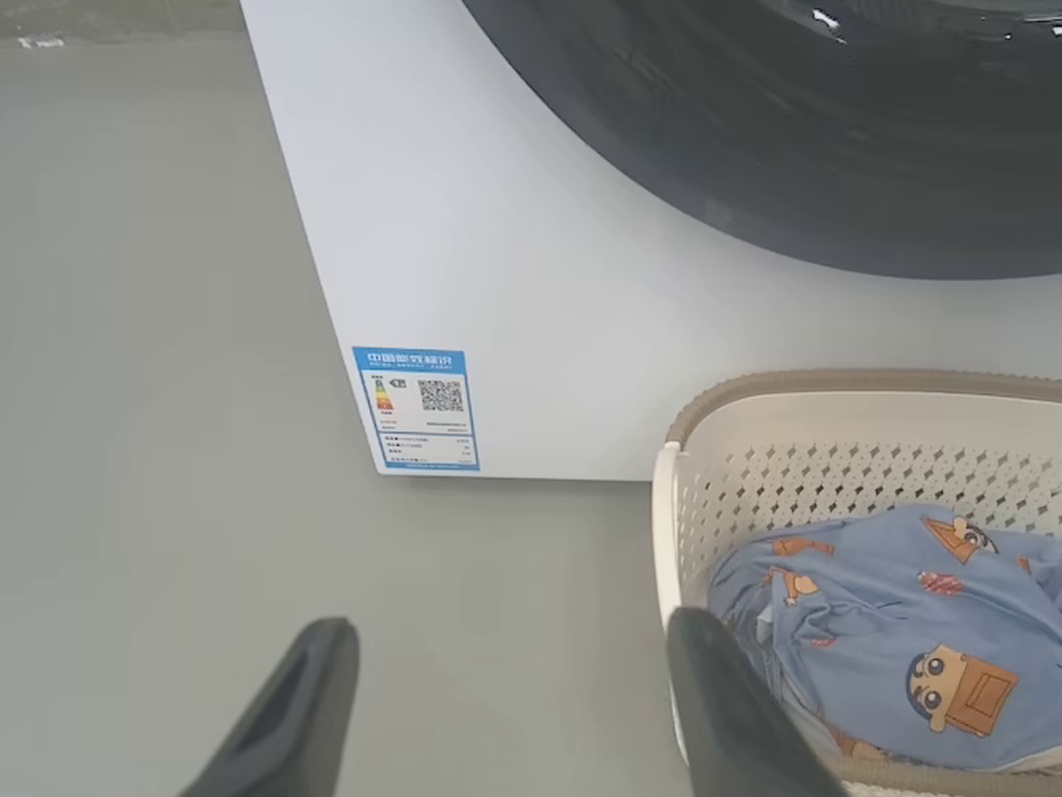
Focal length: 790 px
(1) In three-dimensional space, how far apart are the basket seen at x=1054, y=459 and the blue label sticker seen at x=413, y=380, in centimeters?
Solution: 36.8 cm
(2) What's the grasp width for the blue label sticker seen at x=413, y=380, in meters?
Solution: 0.066 m
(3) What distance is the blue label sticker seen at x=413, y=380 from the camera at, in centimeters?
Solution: 47.0 cm
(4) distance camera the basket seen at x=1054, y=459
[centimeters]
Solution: 43.5 cm
